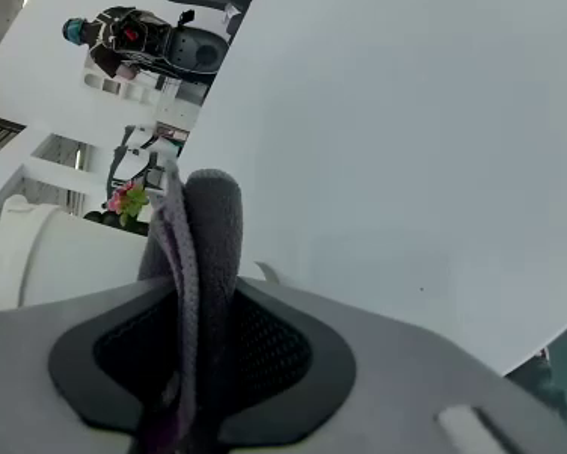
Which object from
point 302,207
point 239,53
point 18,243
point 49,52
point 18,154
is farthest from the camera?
point 18,154

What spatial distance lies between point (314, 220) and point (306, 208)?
12 mm

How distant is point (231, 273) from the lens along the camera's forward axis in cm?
9.4

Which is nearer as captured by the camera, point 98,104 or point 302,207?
point 302,207

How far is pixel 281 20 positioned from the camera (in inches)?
8.23

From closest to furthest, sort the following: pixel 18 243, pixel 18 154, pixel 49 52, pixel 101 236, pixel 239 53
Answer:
pixel 18 243 → pixel 101 236 → pixel 239 53 → pixel 49 52 → pixel 18 154

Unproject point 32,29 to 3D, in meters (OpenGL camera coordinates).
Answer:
(-2.897, 2.282, -0.930)

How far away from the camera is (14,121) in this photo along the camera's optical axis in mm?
1552

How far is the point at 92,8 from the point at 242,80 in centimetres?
319.4

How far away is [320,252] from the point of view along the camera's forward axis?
0.16 m

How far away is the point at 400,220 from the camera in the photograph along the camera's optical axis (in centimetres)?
12.1

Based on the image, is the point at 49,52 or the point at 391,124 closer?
the point at 391,124

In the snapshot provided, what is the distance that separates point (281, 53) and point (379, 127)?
15.8 cm

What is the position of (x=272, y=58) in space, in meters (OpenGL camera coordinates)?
(-0.002, 0.191, -0.220)

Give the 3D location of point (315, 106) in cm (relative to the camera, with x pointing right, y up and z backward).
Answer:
(3.0, 9.3, -17.0)

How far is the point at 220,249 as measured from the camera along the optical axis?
0.09 metres

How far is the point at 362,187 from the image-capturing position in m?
0.14

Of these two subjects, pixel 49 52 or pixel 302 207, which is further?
pixel 49 52

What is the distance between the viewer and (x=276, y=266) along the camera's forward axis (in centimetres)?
19.0

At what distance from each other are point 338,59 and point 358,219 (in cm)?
12.1

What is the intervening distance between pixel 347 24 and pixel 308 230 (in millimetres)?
163

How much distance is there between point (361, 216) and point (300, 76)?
138mm

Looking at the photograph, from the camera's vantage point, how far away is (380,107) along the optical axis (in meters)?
0.13
